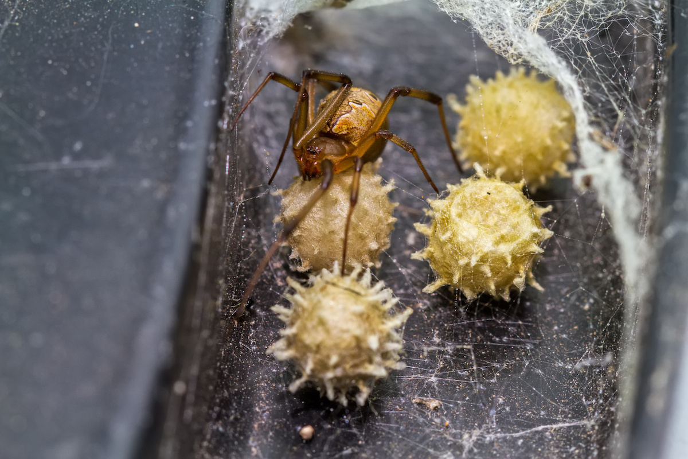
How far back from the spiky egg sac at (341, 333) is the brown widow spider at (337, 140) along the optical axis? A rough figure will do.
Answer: 2 centimetres.
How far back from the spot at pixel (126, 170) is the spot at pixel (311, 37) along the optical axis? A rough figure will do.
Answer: 4 centimetres.
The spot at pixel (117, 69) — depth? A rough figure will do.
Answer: 7 centimetres.
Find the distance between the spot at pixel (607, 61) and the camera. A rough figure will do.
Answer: 9 centimetres.
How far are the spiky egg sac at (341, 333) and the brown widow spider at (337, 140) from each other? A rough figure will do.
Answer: 3 centimetres.
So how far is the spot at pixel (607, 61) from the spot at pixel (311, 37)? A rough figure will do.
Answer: 3 centimetres.
